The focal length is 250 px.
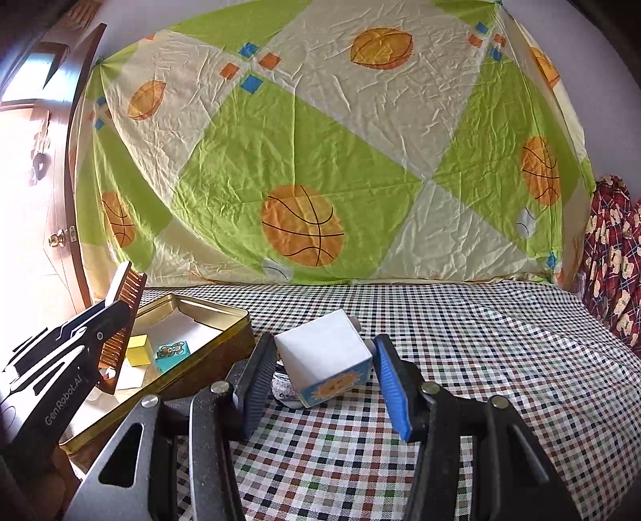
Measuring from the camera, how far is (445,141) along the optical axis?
371 millimetres

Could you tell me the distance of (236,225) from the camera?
462mm

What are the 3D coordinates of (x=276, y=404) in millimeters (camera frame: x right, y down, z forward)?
(-46, 124, 212)

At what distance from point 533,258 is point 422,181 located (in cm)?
31.9

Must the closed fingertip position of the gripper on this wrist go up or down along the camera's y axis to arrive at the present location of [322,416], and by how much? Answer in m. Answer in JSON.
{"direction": "down", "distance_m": 0.090}

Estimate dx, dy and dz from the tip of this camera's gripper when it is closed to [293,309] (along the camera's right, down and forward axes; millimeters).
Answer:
(-52, 20, 289)

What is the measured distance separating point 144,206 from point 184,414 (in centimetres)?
60.8

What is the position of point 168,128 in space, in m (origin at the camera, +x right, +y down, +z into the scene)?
(-0.346, -0.329, 0.396)

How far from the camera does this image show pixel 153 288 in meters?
0.546

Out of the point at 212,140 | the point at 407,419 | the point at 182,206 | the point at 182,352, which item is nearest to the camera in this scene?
the point at 407,419

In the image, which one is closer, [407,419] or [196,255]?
[407,419]

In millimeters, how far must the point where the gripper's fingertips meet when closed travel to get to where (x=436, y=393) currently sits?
70

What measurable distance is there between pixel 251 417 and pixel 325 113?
0.462 m

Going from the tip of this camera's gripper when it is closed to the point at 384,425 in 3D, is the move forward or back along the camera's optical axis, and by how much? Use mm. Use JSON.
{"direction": "forward", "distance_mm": 51}

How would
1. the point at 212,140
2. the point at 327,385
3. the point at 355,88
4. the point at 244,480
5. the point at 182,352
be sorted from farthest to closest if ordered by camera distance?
1. the point at 212,140
2. the point at 355,88
3. the point at 182,352
4. the point at 244,480
5. the point at 327,385

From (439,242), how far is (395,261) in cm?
9.6

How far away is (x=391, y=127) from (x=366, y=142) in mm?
57

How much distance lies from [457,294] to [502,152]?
314mm

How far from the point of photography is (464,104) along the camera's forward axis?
338mm

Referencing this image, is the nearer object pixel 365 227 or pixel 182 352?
pixel 182 352

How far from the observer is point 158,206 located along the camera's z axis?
478 millimetres

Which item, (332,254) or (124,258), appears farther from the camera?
(124,258)

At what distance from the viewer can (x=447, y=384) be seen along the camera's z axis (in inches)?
8.47

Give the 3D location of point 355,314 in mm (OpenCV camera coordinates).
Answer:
(51, 60, 388)

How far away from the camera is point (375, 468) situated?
0.455 ft

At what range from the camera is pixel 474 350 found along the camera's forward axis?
261 millimetres

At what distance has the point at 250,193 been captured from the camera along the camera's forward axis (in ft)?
1.434
